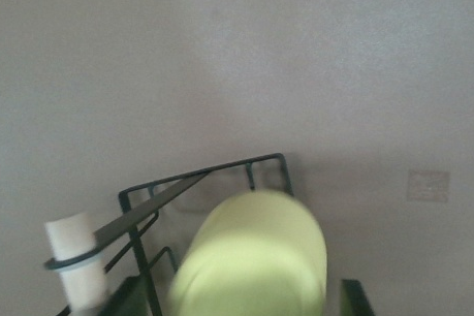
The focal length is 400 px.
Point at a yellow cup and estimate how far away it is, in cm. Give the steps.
Pixel: (250, 283)
Endpoints: (169, 292), (324, 292)
Size in pixels = 324 - 169 = 155 px
True size ≈ 6.2 cm
Distance from the camera = focal length × true size / size in pixels = 400 × 6.2 / 155 = 16.0 cm
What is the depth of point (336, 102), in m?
0.294
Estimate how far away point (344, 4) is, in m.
0.286
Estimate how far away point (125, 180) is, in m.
0.315
